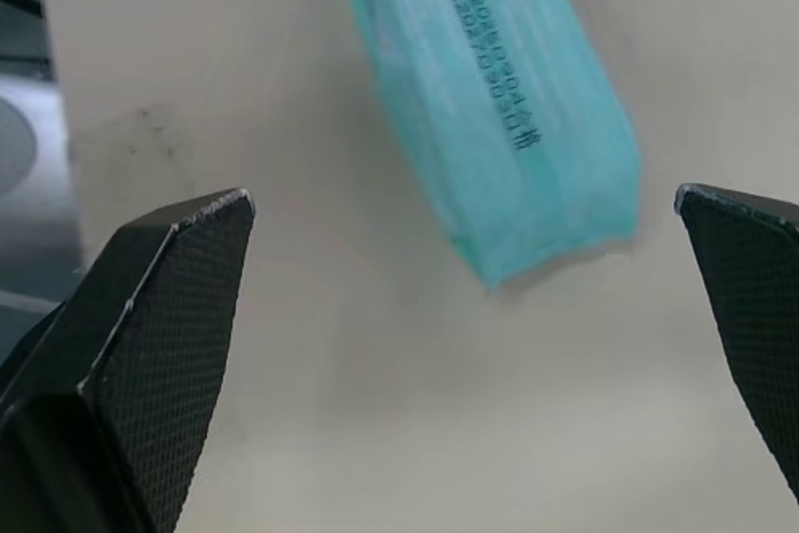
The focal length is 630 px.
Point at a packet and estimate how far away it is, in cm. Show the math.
Pixel: (502, 81)
Edge pixels: (388, 115), (585, 30)
Apparent size = √((585 − 388)² + (115 − 30)²) = 215 px
Real size ≈ 4.7 cm
Depth = focal length × real size ÷ apparent size = 630 × 4.7 ÷ 215 = 13.8 cm
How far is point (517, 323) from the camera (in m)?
0.140
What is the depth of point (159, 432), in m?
0.067
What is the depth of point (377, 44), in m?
0.144
